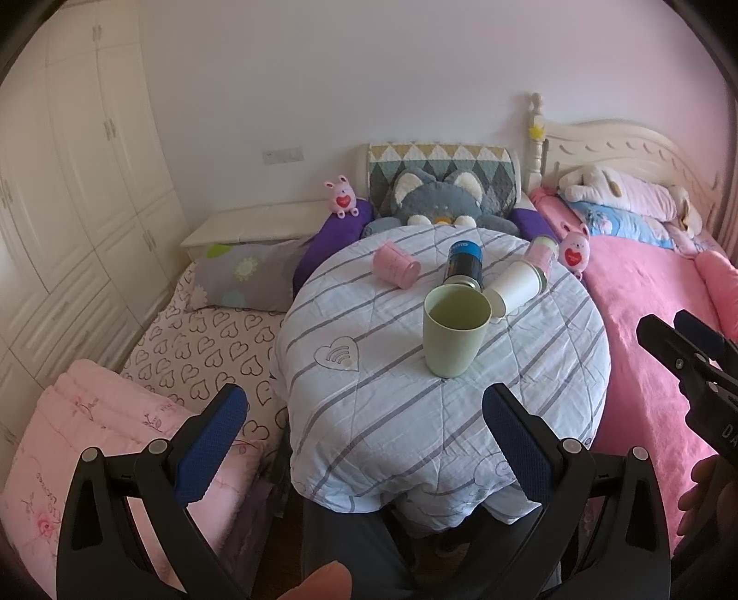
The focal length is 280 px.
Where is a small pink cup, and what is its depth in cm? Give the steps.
Location: (393, 265)
Endpoints: (375, 252), (415, 282)
Size in the image = √((415 - 375)² + (282 - 252)²) = 50 px
Physical size ≈ 8.7 cm
Distance = focal length × physical size / size in the image = 280 × 8.7 / 50 = 48.7 cm
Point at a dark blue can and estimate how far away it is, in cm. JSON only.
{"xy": [465, 255], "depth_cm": 45.5}
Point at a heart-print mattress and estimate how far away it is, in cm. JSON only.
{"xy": [188, 355], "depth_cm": 101.5}
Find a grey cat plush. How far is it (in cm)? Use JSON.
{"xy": [419, 199], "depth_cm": 107.1}
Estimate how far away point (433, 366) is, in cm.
34.9
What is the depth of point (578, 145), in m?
0.937
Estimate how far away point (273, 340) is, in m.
1.036
